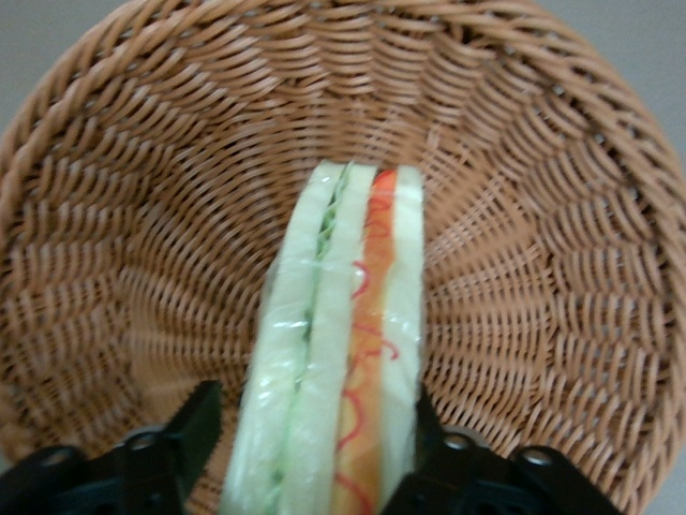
Query: Which way and how far, horizontally and vertically, to line the fingers up with the sandwich near (338, 354)?
Result: 1 cm to the right, 3 cm up
